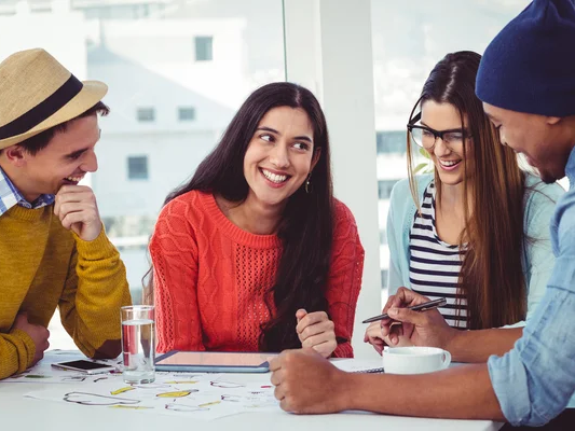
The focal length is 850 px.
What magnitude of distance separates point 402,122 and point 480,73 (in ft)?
7.35

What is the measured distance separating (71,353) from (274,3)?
2.21 metres

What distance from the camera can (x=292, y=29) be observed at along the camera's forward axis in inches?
152

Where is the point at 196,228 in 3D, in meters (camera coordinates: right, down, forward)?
(-0.27, 0.04, 2.51)

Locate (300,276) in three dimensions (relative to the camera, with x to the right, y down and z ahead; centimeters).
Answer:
(4, 18, 251)

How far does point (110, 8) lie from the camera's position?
3.95 metres

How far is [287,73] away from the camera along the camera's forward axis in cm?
386

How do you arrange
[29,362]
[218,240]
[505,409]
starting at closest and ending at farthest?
[505,409], [29,362], [218,240]

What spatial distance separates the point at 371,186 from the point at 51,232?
5.94ft

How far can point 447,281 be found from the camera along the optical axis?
249cm

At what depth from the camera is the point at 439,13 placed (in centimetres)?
381

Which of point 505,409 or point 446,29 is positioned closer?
point 505,409

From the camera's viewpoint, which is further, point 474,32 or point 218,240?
point 474,32

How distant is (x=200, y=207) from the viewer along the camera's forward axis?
2.55 meters

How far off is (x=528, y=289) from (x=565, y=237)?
1.02 metres

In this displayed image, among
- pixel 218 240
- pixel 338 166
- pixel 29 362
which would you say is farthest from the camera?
pixel 338 166

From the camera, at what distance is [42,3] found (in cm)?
393

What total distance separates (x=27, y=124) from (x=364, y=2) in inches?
80.5

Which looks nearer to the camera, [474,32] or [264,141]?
[264,141]

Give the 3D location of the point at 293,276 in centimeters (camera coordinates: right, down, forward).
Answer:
(2, 18, 252)

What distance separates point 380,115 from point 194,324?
175 centimetres

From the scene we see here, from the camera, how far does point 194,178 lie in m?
2.67

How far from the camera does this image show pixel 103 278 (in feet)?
7.11
